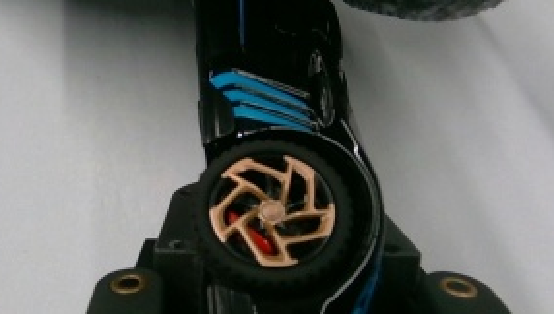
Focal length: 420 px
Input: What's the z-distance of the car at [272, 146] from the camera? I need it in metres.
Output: 0.071
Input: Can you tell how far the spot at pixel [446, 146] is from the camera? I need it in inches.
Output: 5.7
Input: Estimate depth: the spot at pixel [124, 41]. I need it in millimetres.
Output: 163
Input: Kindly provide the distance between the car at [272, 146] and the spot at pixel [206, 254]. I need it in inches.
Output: 0.8
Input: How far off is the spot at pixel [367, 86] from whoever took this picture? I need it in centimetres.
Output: 15.6
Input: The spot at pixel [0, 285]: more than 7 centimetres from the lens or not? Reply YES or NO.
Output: YES.
